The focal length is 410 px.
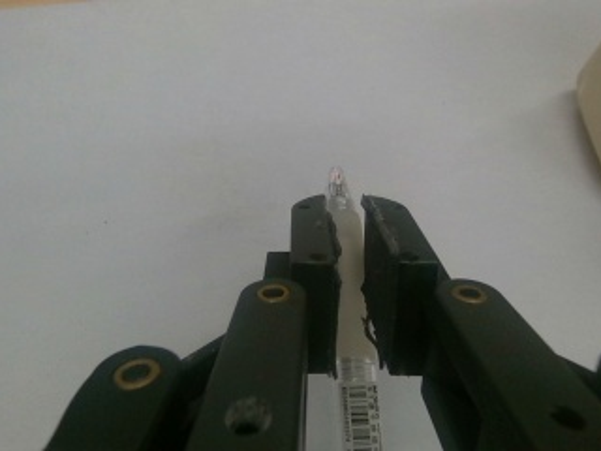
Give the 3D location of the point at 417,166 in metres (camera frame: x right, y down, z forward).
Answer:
(0.051, -0.025, 0.175)

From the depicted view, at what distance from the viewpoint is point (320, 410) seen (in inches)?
4.87

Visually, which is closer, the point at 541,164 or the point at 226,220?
the point at 226,220

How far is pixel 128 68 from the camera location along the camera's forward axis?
19.6 cm

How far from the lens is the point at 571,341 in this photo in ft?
0.46

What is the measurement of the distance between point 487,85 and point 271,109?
4.36 inches

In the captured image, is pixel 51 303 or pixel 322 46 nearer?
pixel 51 303

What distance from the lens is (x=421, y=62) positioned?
21.1 cm

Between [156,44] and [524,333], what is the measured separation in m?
0.21

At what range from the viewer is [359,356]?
0.285 ft

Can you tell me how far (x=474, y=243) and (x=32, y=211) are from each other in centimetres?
16.9

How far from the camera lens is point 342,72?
203 millimetres

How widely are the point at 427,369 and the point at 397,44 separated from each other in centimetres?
18.8

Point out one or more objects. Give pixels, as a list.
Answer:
- thin clear pen (355, 369)

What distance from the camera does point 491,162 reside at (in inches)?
7.03

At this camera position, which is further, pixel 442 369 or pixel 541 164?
pixel 541 164

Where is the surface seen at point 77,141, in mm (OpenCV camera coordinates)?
(-94, -35, 172)

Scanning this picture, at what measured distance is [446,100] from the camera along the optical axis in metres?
0.20
